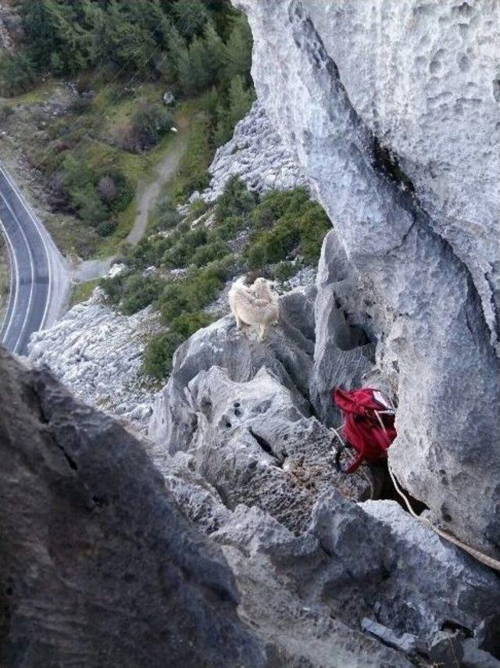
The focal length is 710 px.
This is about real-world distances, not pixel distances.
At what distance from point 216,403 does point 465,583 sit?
5538mm

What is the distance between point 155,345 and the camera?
2698cm

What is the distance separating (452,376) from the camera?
766 cm

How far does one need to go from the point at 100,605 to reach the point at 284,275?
2181 cm

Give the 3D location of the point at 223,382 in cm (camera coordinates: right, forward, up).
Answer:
(-49, 1278, -87)

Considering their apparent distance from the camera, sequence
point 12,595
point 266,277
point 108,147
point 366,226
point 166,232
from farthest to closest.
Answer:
point 108,147, point 166,232, point 266,277, point 366,226, point 12,595

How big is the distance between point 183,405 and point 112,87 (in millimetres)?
46923

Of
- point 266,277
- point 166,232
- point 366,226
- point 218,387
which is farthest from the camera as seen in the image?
point 166,232

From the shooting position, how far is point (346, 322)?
43.2ft

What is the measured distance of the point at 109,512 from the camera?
6051 mm

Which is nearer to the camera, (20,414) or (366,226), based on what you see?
(20,414)

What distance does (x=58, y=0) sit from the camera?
59156mm

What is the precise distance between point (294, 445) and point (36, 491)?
539cm

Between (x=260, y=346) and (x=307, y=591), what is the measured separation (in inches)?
289

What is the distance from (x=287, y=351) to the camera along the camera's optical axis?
14.3m

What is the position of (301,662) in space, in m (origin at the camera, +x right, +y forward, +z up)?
(0.47, 6.43, -2.98)

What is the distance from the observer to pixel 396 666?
22.2 ft

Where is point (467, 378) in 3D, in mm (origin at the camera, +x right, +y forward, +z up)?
(2335, 7602, -478)

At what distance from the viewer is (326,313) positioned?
520 inches

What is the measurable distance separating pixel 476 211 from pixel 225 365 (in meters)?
8.63

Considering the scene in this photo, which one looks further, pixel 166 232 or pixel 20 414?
pixel 166 232

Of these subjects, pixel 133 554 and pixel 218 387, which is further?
pixel 218 387

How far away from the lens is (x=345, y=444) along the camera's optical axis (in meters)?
10.3
